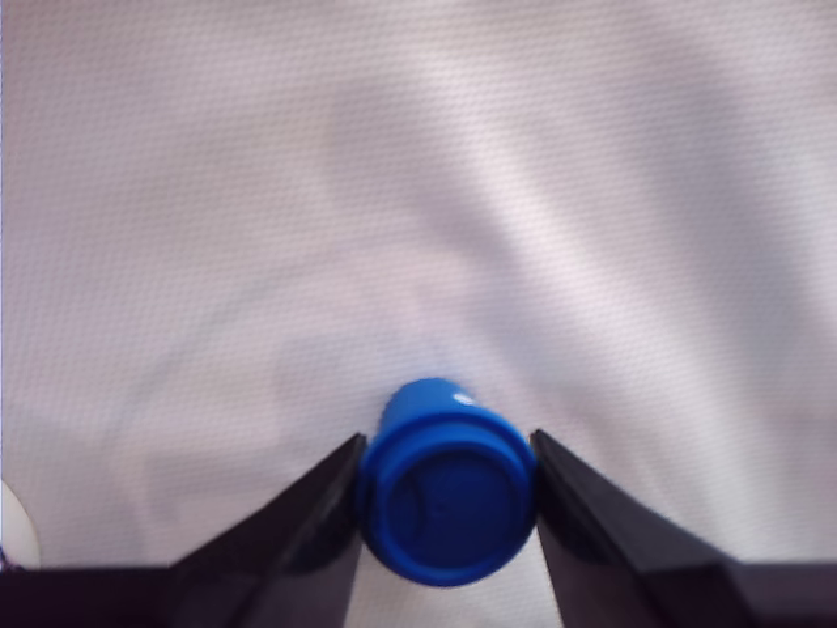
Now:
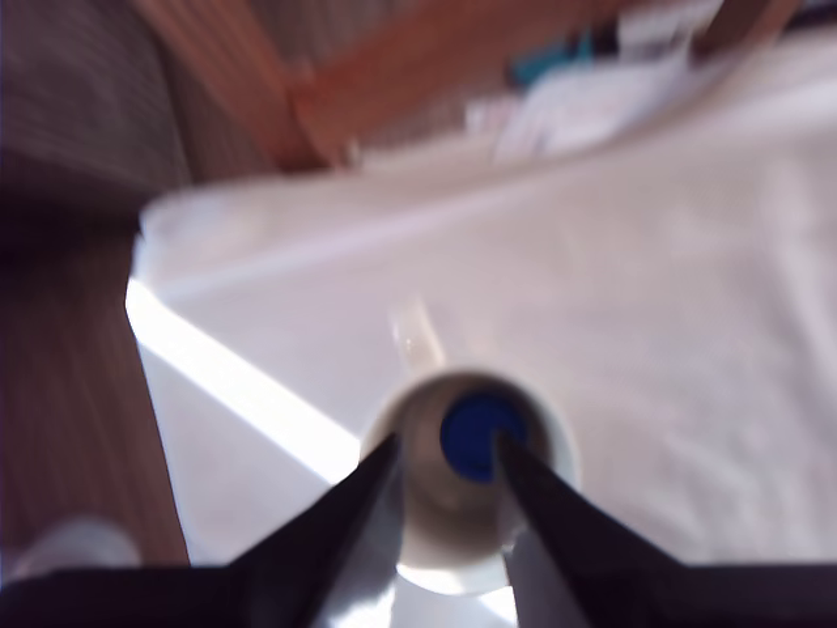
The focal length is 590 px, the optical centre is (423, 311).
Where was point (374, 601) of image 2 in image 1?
on the gripper
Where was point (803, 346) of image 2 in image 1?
[495, 273]
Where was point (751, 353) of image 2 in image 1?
[406, 306]
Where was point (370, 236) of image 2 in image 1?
out of view
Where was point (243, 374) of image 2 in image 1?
out of view
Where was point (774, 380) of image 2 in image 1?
[457, 343]
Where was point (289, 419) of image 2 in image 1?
out of view
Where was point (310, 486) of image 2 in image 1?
out of view
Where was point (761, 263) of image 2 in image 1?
[385, 129]
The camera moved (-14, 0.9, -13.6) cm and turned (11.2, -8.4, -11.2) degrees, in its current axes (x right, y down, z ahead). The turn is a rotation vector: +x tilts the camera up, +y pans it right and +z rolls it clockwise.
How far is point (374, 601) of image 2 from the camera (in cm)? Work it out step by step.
Same point in image 1: it moves with the camera, so can't triangulate
Depth by eye ≈ 10.2 cm
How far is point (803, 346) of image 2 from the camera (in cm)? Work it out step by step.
Same point in image 1: (495, 273)
Lens distortion: small
Without the rotation = (495, 273) rotated by (-11.2, 8.4, 11.2) degrees = (581, 413)
Parallax in x = 581 - 803 = -222 px
Pixels from centre = 581 - 423 = 158 px
Depth = (focal length · move right - pixels from centre · move ahead) / parallax = (590 · (-14) - 158 · (-13.6)) / (-222) = (-8260 - (-2148.8)) / (-222) = -6111.2 / (-222) = 27.5 cm
